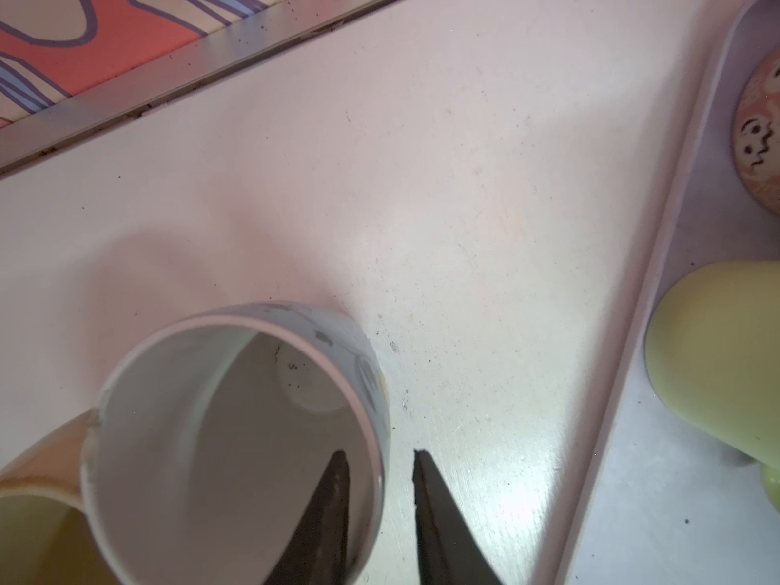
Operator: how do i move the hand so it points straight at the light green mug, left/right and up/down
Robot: right: 0.142 metres and up: 0.018 metres
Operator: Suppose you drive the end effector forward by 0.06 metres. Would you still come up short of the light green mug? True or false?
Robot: false
